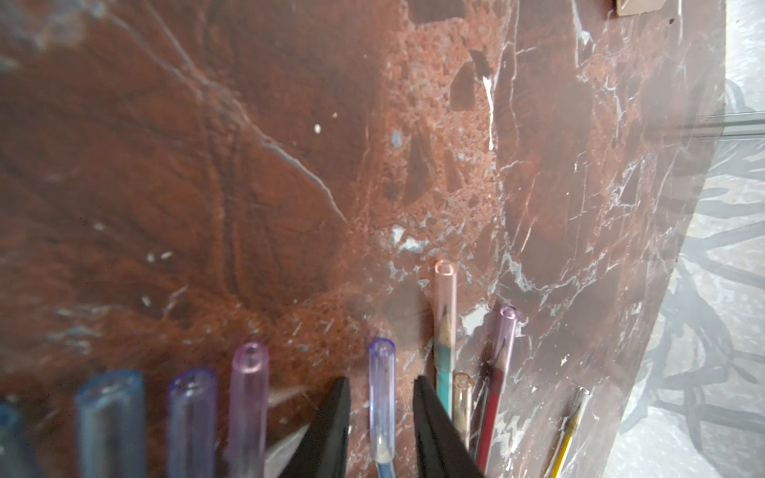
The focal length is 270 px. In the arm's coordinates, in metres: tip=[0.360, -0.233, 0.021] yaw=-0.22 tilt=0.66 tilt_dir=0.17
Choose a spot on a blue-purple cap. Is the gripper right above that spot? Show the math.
Blue-purple cap: pixel (381, 363)
Going straight down, the gripper lands at: (369, 377)
Offset right in the picture ≈ 0.005 m
Offset up in the picture ≈ 0.005 m
Picture right, in the arm's axes = (cos(yaw), sin(yaw)) = (cos(-0.22), sin(-0.22)) = (0.976, -0.218)
Picture up, in the arm's axes = (-sin(yaw), cos(yaw)) = (0.218, 0.976)
Move = offset right * picture right + offset up * picture up = 0.005 * (0.976, -0.218) + 0.005 * (0.218, 0.976) = (0.006, 0.004) m
Target = tip + move = (0.360, -0.233) + (0.006, 0.004) = (0.366, -0.229) m
Distance to move = sqrt(0.006^2 + 0.004^2) = 0.007 m
Lined up (within 0.02 m)? 0.007 < 0.02, so yes
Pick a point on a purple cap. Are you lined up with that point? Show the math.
Purple cap: pixel (507, 335)
Going straight down, the gripper lands at: (369, 377)
Offset right in the picture ≈ 0.085 m
Offset up in the picture ≈ -0.011 m (measured parallel to the ground, though from here the point appears above the landing spot)
Picture right, in the arm's axes = (cos(yaw), sin(yaw)) = (cos(-0.22), sin(-0.22)) = (0.976, -0.218)
Picture up, in the arm's axes = (-sin(yaw), cos(yaw)) = (0.218, 0.976)
Move = offset right * picture right + offset up * picture up = 0.085 * (0.976, -0.218) + (-0.011) * (0.218, 0.976) = (0.081, -0.029) m
Target = tip + move = (0.360, -0.233) + (0.081, -0.029) = (0.441, -0.262) m
Distance to move = sqrt(0.081^2 + (-0.029)^2) = 0.086 m
Lined up (within 0.02 m)? 0.086 >= 0.02, so no
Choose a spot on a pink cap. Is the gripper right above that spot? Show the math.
Pink cap: pixel (445, 289)
Going straight down, the gripper lands at: (369, 377)
Offset right in the picture ≈ 0.036 m
Offset up in the picture ≈ 0.026 m
Picture right, in the arm's axes = (cos(yaw), sin(yaw)) = (cos(-0.22), sin(-0.22)) = (0.976, -0.218)
Picture up, in the arm's axes = (-sin(yaw), cos(yaw)) = (0.218, 0.976)
Move = offset right * picture right + offset up * picture up = 0.036 * (0.976, -0.218) + 0.026 * (0.218, 0.976) = (0.041, 0.018) m
Target = tip + move = (0.360, -0.233) + (0.041, 0.018) = (0.401, -0.215) m
Distance to move = sqrt(0.041^2 + 0.018^2) = 0.045 m
Lined up (within 0.02 m)? 0.045 >= 0.02, so no
